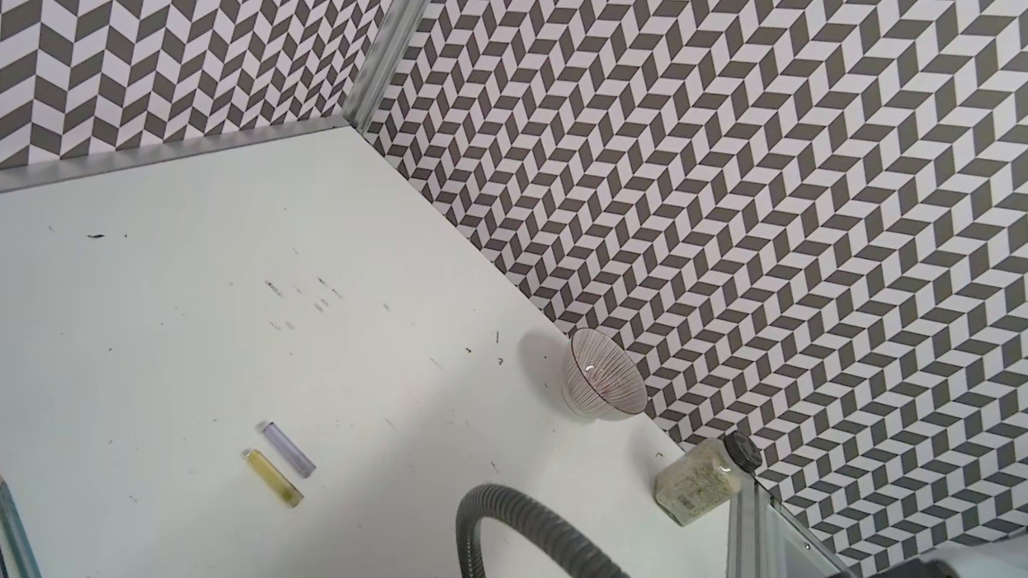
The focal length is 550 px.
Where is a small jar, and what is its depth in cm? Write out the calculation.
Position in the image: (698, 492)
Endpoints: (663, 508), (752, 443)
Size in the image = √((752 − 663)² + (508 − 443)²) = 110 px
Real size ≈ 11.7 cm
Depth = focal length × real size / size in the image = 550 × 11.7 / 110 = 58.5 cm
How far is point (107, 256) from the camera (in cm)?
44.1
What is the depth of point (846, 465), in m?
0.721
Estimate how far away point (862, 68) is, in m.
0.569
